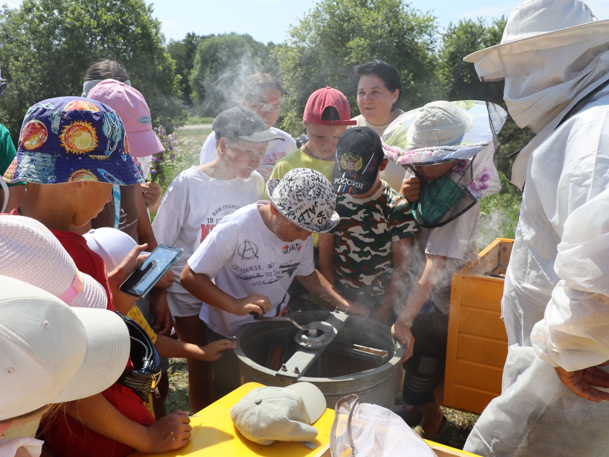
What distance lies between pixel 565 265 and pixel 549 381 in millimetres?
539

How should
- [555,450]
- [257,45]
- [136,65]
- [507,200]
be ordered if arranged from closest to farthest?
[555,450]
[507,200]
[136,65]
[257,45]

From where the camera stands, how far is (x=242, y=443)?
1.55 m

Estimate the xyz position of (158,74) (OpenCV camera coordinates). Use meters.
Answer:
(-5.11, -5.39, 16.23)

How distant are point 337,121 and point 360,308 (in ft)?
5.23

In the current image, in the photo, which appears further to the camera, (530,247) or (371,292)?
(371,292)

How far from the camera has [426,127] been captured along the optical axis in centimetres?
265

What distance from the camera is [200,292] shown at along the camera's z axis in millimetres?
2501

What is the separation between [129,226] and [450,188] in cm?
197

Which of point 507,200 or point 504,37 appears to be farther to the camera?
point 507,200

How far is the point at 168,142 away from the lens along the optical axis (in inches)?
226

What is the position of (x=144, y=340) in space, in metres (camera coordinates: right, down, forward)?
(-0.54, 0.38, 1.57)

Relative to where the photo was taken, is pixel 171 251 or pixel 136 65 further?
pixel 136 65

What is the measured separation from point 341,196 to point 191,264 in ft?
3.47

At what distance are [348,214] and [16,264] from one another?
205cm

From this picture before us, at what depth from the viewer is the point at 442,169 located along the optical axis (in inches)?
108

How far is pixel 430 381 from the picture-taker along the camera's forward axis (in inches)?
118

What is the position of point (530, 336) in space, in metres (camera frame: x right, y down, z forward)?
(0.86, 0.41, 1.75)

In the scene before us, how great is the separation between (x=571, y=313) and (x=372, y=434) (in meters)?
0.77

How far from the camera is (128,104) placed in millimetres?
3092

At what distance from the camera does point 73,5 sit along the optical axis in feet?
49.4

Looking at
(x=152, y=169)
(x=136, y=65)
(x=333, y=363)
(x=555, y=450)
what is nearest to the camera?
(x=555, y=450)

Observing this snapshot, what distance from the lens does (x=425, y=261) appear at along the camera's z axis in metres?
2.91
